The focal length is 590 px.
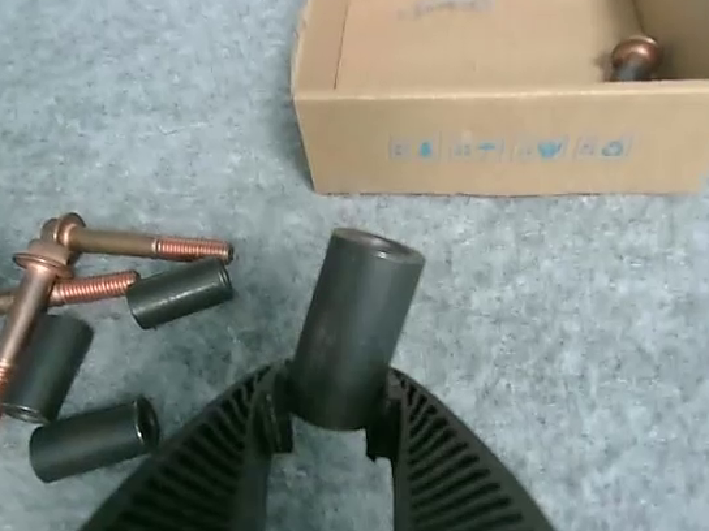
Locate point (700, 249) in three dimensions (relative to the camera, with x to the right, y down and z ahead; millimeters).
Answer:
(126, -6, 212)

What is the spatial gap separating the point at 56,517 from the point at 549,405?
6.17 inches

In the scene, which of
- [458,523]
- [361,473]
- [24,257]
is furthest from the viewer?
[24,257]

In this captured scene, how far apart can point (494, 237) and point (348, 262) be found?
0.417 ft

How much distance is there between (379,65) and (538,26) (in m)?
0.084

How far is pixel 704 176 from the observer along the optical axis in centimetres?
21.9

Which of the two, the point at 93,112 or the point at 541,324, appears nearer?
the point at 541,324

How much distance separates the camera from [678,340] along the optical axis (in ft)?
0.631

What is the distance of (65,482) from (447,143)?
172mm

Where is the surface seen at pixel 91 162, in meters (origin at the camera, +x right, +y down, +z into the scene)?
(-0.120, -0.047, 0.272)

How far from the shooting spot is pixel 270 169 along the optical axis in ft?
0.847

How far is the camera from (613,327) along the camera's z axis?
0.197 meters

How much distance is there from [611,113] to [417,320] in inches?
3.80

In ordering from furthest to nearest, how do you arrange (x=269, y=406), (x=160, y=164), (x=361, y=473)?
(x=160, y=164) > (x=361, y=473) > (x=269, y=406)

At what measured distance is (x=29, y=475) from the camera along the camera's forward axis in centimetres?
19.2

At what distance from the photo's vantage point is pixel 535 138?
0.690 feet

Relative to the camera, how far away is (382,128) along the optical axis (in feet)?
0.694

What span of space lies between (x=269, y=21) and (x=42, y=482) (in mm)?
253

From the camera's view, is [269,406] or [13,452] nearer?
[269,406]

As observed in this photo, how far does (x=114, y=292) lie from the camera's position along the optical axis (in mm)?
223

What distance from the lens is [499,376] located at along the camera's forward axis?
0.626 ft

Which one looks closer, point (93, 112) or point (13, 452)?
point (13, 452)

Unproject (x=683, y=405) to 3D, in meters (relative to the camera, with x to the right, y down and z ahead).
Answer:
(0.102, 0.043, 0.180)
